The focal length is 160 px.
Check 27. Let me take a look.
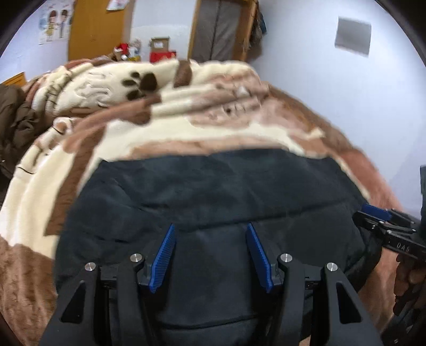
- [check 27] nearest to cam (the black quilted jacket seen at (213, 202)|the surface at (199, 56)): the black quilted jacket seen at (213, 202)
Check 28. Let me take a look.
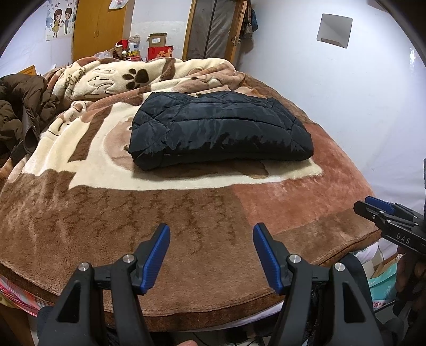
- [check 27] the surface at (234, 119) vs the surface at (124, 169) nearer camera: the surface at (124, 169)
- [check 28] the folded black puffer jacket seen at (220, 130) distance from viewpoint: 336 millimetres
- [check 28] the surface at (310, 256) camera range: 243 millimetres
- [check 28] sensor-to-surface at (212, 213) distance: 296 millimetres
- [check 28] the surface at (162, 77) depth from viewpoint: 662 millimetres
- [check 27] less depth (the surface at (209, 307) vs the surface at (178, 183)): the surface at (209, 307)
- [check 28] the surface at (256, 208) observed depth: 317 millimetres
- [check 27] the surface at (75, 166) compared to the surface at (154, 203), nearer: the surface at (154, 203)
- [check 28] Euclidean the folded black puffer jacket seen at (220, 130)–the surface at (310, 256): 312 millimetres
